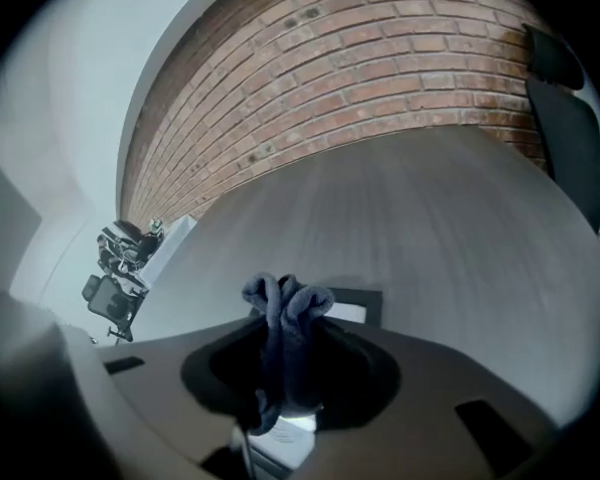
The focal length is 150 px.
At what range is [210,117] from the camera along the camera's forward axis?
0.472 meters

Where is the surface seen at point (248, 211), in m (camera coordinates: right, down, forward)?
(-0.156, -0.086, 0.438)

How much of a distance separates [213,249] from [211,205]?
46.9cm

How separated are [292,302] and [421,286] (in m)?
0.137

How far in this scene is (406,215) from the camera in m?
0.195

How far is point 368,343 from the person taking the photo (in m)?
0.060

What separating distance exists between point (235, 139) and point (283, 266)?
2.003ft

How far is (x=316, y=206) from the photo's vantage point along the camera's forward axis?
0.301m

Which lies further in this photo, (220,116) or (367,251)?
(220,116)

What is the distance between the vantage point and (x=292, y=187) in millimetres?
413

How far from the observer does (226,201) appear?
2.120 feet

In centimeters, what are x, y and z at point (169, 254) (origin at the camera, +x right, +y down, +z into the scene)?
(-93.0, 9.7, 86.8)

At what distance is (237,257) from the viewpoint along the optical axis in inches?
12.08

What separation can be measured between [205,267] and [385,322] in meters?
0.386

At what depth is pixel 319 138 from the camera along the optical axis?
48.4 cm

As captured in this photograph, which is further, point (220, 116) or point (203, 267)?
point (220, 116)

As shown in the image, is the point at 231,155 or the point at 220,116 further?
the point at 231,155

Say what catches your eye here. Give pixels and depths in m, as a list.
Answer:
- cloth [284,326]: 0.084 m
